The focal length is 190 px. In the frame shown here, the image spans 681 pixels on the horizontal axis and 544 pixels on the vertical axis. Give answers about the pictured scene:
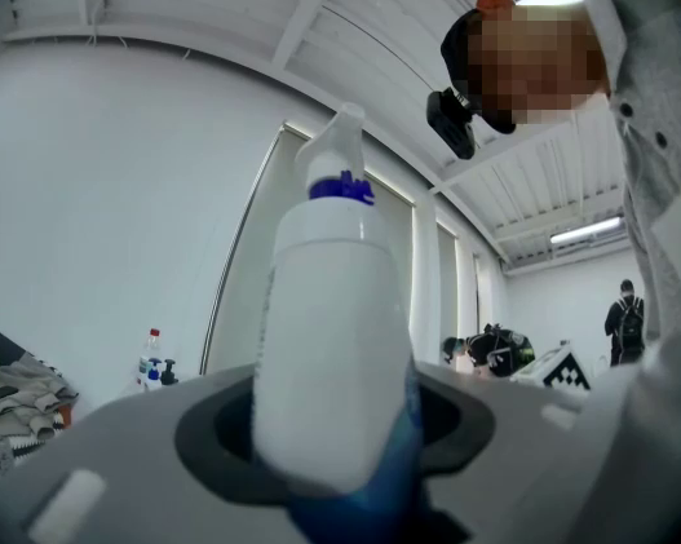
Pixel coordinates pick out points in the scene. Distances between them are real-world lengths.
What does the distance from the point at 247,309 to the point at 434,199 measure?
2168 millimetres

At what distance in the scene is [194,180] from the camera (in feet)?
2.418

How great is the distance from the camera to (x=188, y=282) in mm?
678

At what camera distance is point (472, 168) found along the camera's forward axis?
5.158 ft

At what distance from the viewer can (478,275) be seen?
2866mm

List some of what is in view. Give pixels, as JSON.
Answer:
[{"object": "bottle", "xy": [330, 345]}]

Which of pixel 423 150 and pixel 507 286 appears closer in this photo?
pixel 423 150

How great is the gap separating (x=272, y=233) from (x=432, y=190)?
1.805 metres

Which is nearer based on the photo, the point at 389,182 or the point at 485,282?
the point at 389,182

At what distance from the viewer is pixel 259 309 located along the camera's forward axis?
0.996 metres

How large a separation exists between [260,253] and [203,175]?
515mm

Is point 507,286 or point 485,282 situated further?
point 507,286

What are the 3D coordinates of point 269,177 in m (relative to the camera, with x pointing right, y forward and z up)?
(-0.461, 1.145, 0.618)

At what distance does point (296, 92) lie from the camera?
120.7 cm

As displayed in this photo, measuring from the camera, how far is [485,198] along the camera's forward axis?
215.6 centimetres

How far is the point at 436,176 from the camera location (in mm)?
1770

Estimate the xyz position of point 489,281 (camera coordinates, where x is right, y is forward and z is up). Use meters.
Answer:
(2.368, 2.721, -0.162)

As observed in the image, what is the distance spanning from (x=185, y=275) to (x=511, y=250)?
467.4cm
